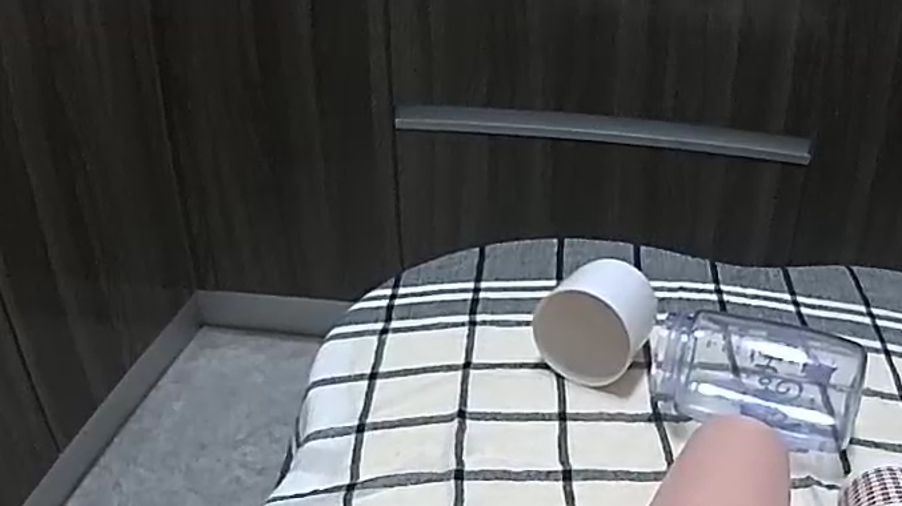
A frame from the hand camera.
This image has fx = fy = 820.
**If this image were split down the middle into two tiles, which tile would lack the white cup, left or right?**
Left

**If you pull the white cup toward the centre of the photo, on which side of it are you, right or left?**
Left

